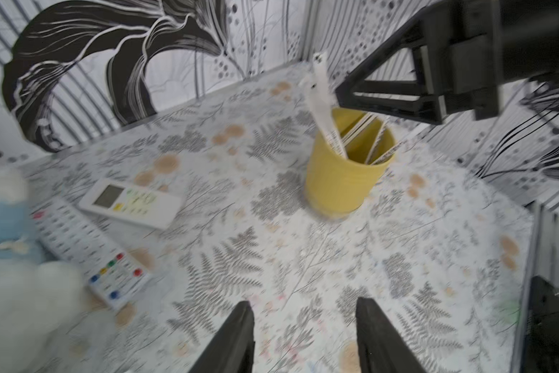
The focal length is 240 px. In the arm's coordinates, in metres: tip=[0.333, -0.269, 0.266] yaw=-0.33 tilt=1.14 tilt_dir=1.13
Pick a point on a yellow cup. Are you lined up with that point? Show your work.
Yellow cup: pixel (341, 179)
Spot straight below the gripper: (254, 353)
Error right in the image ≈ 0.087 m
Error up in the image ≈ 0.174 m
Image right, in the arm's axes = (cos(yaw), sin(yaw)) = (cos(-0.33), sin(-0.33)) = (0.946, -0.324)
Image up, in the arm's axes = (-sin(yaw), cos(yaw)) = (0.324, 0.946)
Move = error right × image right + error up × image up = 0.087 × (0.946, -0.324) + 0.174 × (0.324, 0.946) = (0.139, 0.136) m
Goal = tip + move = (0.333, -0.269) + (0.139, 0.136) = (0.472, -0.133) m
Distance to move = √(0.139² + 0.136²) = 0.194 m
Lined up (within 0.02 m)? 0.194 ≥ 0.02, so no
